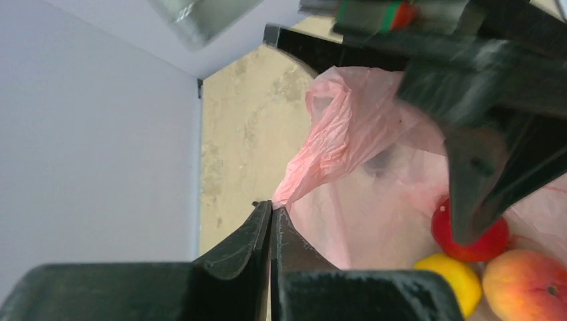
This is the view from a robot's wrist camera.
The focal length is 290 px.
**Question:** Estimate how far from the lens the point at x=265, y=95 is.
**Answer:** approx. 63.8 centimetres

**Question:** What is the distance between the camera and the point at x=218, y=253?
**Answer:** approx. 8.3 centimetres

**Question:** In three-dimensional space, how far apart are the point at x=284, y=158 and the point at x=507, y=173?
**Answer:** approx. 45.9 centimetres

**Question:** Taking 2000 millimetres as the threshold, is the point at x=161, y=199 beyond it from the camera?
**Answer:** nope

